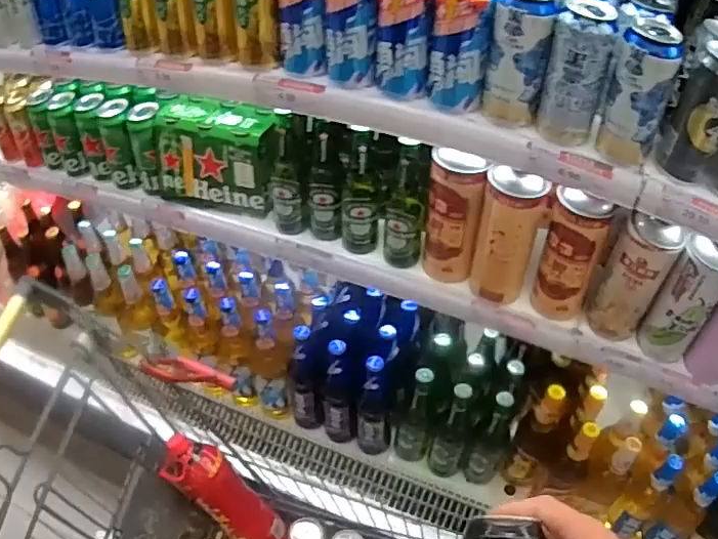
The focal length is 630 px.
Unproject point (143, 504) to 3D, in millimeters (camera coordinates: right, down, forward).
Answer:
(-338, 345, 875)

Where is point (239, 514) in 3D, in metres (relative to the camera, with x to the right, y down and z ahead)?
(-0.201, 0.391, 0.955)

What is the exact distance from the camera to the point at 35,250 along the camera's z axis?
117.4 cm

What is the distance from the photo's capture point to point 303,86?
2.510 ft

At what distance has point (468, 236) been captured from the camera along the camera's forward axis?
0.848m

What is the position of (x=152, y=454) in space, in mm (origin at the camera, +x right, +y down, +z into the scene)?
(-322, 272, 901)

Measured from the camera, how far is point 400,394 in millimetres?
1077

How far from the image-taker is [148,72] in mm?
825

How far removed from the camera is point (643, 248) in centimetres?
73.1

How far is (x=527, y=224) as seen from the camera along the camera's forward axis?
2.575 ft

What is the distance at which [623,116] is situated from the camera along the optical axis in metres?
0.615

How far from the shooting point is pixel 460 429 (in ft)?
3.260
